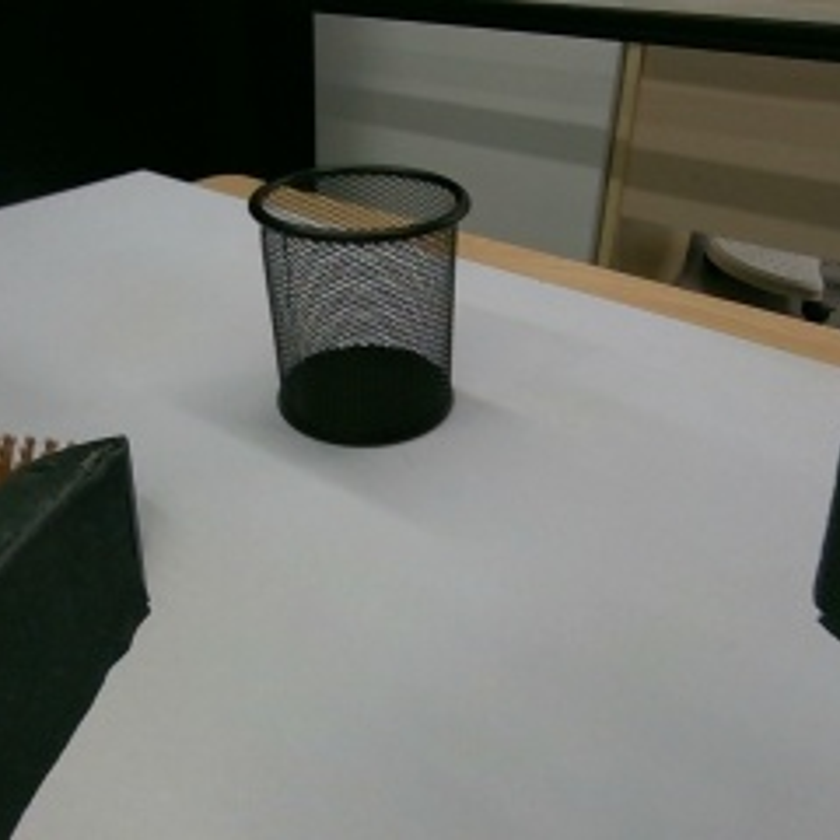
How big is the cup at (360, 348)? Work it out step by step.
True size: about 12.5 cm
Endpoints: (360, 169), (360, 446)
Size in pixels = 446 - 169 = 277 px
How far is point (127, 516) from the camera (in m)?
0.088
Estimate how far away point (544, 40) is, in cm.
141.1
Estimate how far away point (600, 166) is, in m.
1.462
